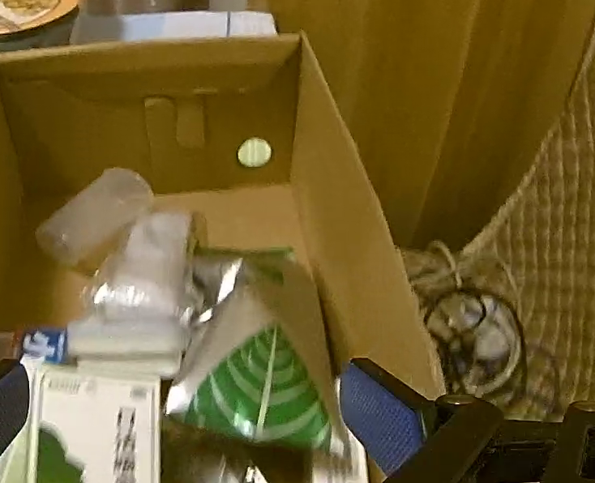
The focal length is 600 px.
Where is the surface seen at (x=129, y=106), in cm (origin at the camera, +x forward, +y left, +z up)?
(39.4, 11.2, 9.2)

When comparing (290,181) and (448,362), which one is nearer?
(290,181)

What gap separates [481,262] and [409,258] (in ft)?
0.388

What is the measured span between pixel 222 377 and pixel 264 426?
0.097 ft

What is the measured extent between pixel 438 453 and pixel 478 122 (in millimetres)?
848

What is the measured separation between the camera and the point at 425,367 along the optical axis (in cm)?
22.3

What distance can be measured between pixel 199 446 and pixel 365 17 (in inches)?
23.22

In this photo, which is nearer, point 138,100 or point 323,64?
point 138,100

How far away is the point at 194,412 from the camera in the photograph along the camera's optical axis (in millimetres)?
260

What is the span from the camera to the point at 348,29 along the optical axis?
726mm

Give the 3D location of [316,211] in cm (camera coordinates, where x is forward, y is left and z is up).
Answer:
(39.2, -1.2, 1.9)

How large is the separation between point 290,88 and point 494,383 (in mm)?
493

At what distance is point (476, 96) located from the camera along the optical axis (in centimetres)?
83.2

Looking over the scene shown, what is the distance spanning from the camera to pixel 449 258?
2.832ft

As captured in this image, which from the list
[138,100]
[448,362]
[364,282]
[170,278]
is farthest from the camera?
[448,362]

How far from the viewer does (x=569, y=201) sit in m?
0.748

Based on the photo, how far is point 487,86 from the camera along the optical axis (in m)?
0.822

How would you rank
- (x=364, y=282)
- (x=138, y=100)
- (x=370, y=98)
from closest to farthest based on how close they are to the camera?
(x=364, y=282)
(x=138, y=100)
(x=370, y=98)

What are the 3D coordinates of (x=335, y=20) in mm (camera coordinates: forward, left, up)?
(715, -53, 268)

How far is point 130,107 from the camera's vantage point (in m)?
0.396

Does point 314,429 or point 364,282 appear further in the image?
point 364,282

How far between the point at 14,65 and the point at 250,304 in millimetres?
221

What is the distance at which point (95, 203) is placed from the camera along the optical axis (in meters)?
0.403
